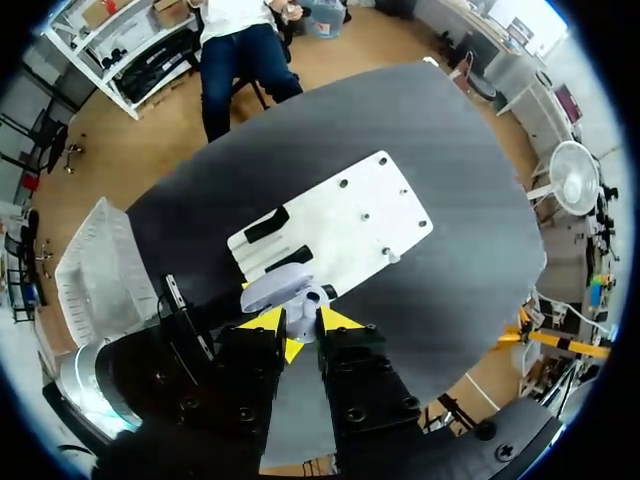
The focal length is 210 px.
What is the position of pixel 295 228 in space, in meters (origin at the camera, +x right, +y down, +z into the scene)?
(-0.019, -0.007, 0.309)

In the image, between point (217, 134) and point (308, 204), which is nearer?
point (308, 204)

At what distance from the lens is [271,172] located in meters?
0.326

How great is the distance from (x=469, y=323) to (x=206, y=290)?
1.598ft

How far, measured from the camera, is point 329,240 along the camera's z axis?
30.7 centimetres

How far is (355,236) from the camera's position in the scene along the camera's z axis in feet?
1.012

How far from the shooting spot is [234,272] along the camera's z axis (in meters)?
0.309

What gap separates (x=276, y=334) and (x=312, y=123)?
1.134 feet

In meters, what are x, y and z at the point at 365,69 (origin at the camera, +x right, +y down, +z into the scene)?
(0.423, -1.213, 1.181)

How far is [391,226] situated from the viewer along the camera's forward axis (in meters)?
0.311

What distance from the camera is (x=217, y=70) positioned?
60.7 cm

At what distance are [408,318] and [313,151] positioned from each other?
0.317m

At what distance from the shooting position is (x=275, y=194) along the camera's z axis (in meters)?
0.322

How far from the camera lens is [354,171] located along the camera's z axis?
320mm

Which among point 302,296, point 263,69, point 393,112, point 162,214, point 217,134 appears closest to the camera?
point 302,296

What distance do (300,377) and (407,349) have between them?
18.6cm

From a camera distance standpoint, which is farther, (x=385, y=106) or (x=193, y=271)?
(x=385, y=106)

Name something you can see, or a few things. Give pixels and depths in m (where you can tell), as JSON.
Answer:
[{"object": "small pale earbud", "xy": [298, 318], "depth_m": 0.112}, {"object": "open case", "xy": [271, 292], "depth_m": 0.116}, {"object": "box", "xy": [95, 271]}]
